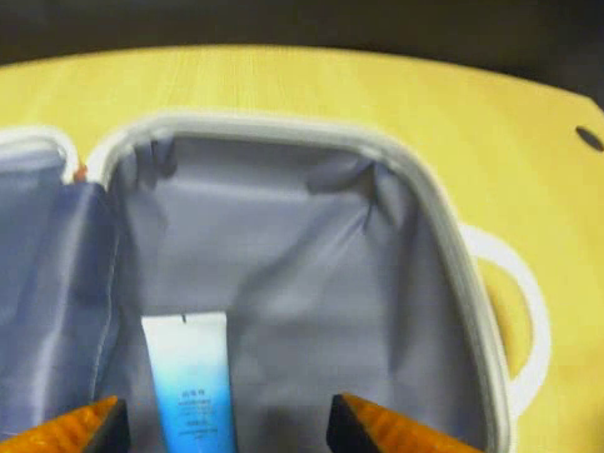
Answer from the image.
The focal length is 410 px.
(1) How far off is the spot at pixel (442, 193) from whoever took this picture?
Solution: 22.2 cm
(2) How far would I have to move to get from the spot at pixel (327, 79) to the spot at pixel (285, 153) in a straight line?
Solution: 20.6 cm
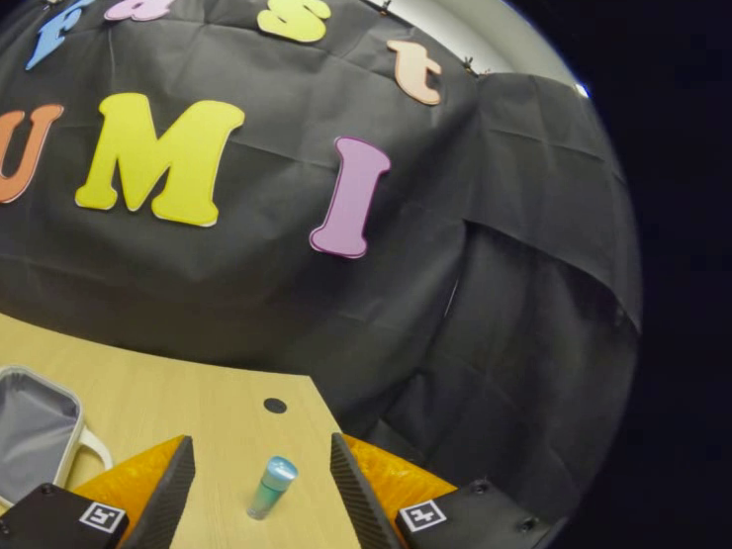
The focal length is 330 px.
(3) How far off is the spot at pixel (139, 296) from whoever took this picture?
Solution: 59.3 cm
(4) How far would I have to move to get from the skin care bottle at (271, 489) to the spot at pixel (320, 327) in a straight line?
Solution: 54.7 cm
